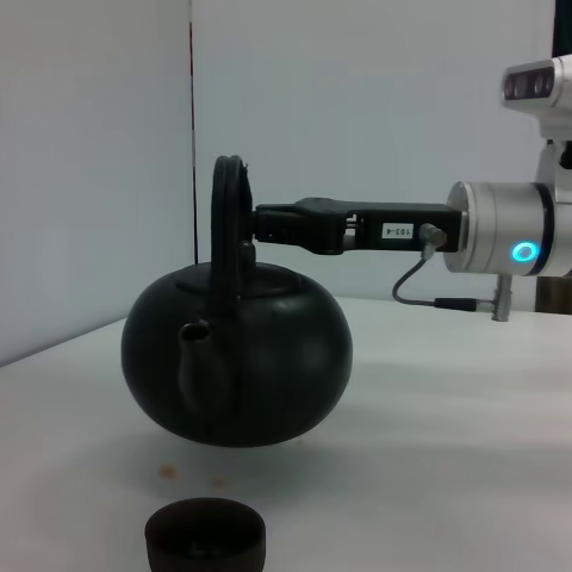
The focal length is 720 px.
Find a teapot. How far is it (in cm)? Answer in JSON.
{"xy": [237, 359], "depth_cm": 34.0}
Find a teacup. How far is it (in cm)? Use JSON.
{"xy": [205, 540], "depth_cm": 32.4}
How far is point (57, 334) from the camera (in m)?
0.73
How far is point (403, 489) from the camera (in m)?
0.40
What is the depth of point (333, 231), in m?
0.41
